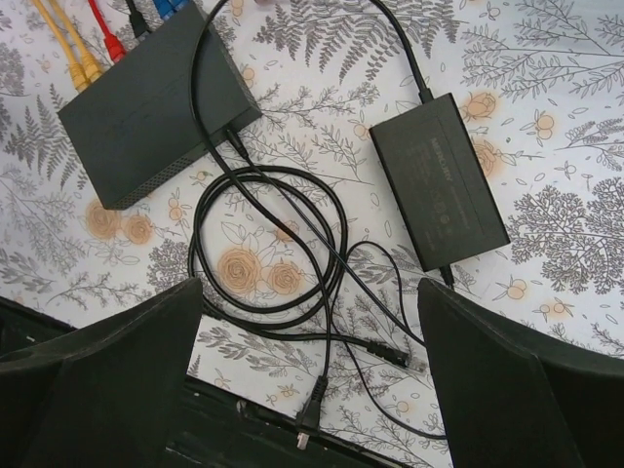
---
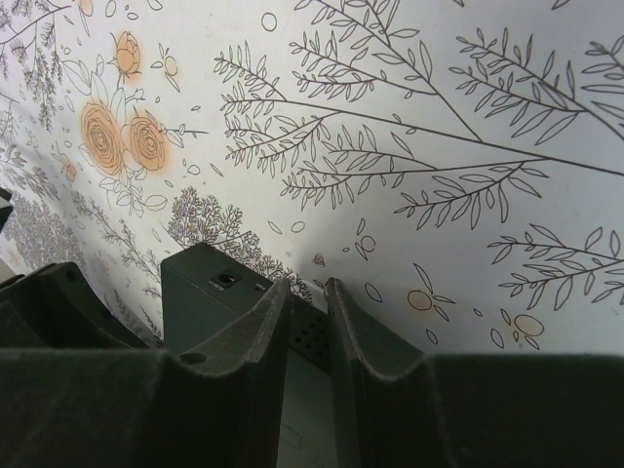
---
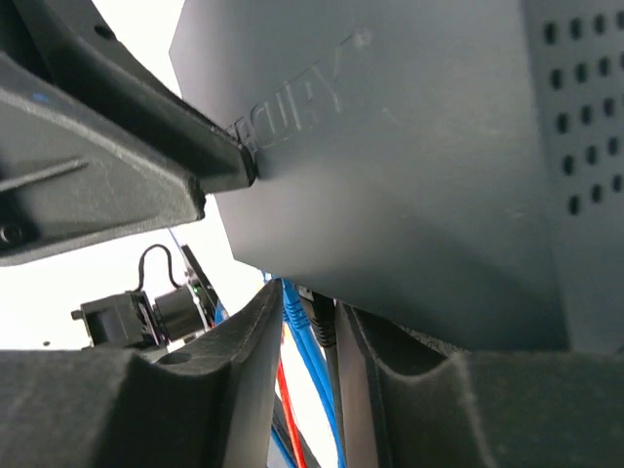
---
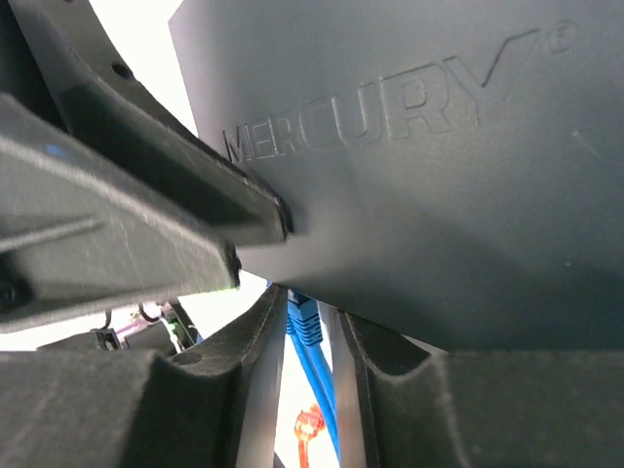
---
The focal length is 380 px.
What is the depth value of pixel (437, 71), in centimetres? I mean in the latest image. 6.0
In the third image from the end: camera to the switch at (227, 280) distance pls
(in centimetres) 16.6
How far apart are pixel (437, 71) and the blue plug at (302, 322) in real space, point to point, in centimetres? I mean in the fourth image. 9.5
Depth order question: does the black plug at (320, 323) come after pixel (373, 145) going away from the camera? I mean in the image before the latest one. Yes.
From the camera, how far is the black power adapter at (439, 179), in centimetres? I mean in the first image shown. 24.8
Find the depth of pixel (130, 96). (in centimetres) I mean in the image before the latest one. 12.5
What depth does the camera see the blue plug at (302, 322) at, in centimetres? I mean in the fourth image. 13.4
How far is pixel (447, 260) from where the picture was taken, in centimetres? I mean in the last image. 7.1
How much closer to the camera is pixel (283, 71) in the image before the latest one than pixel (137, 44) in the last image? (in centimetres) 16.8
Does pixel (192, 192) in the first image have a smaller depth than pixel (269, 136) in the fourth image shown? No.
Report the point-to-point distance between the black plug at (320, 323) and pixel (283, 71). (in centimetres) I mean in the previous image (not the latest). 8.5
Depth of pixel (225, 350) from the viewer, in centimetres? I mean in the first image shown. 33.6
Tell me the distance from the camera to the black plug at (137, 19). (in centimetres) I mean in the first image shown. 32.0
